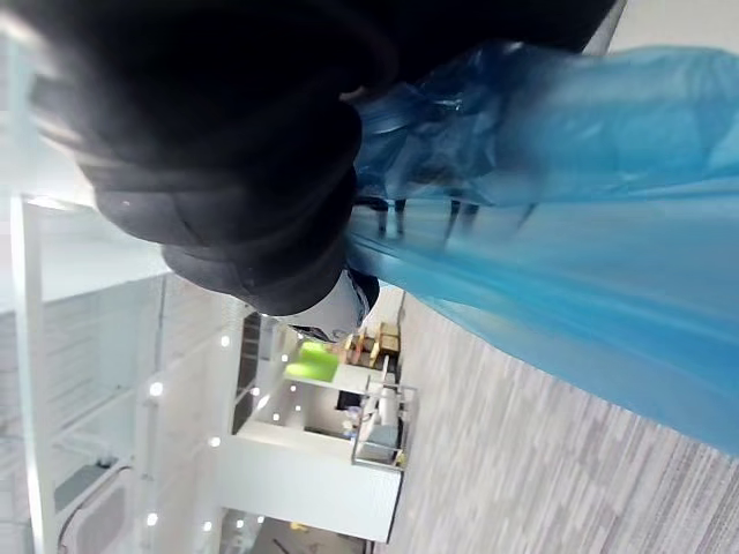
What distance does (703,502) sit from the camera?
737 millimetres

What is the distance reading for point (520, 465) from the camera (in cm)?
154.3

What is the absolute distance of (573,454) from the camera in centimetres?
119.8

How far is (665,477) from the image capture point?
2.758ft

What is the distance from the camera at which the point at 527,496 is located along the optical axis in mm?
1441

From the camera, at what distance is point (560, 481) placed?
123.5 cm

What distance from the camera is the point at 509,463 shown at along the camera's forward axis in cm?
165.0

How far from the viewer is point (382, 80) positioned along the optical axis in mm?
156

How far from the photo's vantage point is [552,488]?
1275mm
